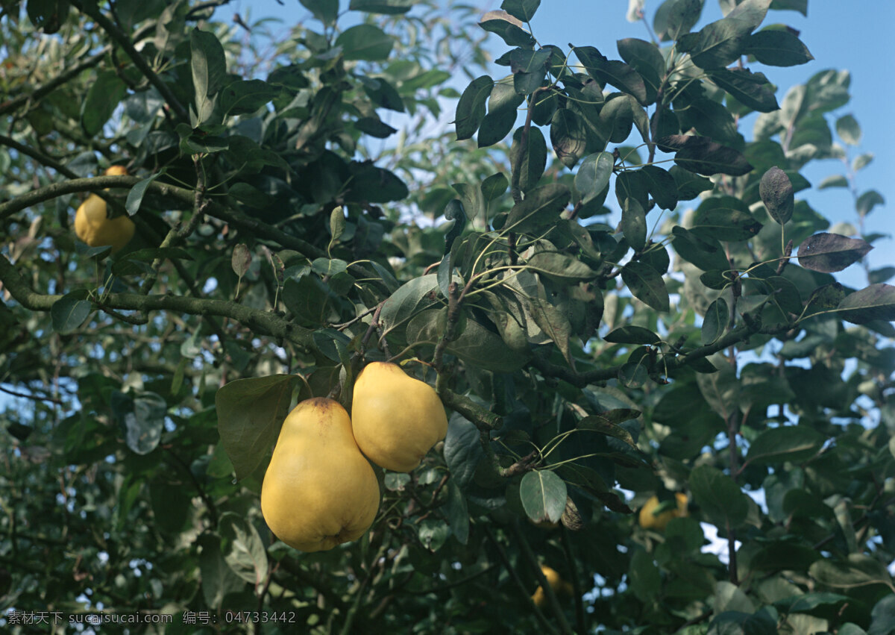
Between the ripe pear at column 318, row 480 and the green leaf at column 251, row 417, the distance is 9 cm.
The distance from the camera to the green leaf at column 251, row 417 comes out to 66 cm.
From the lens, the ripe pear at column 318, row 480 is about 60 cm away.
